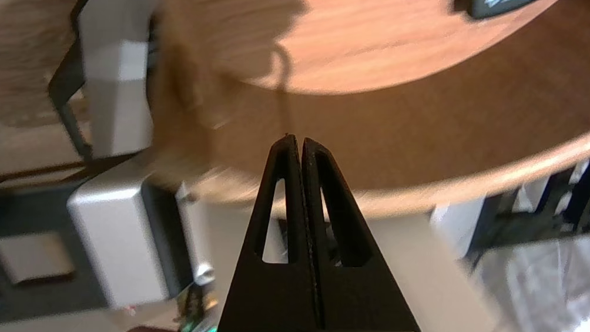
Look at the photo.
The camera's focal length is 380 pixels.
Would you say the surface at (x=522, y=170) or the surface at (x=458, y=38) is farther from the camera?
The surface at (x=458, y=38)
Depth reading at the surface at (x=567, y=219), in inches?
16.2 inches
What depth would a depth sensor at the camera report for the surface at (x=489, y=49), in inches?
11.3 inches
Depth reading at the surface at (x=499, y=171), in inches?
9.3 inches
